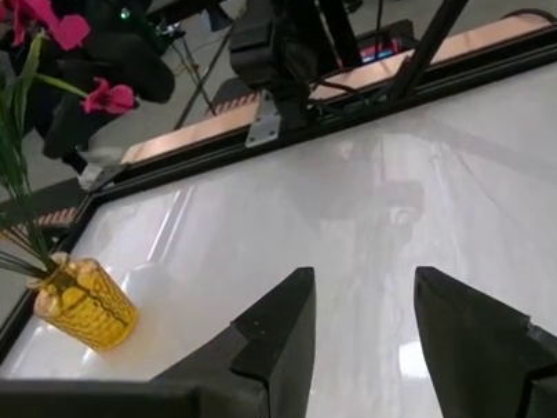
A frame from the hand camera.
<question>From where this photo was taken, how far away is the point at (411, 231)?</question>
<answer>0.423 metres</answer>
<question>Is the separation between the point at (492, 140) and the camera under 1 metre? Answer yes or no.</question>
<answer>yes</answer>
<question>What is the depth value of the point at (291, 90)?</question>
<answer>0.602 metres</answer>
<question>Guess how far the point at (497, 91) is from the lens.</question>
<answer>0.528 metres</answer>
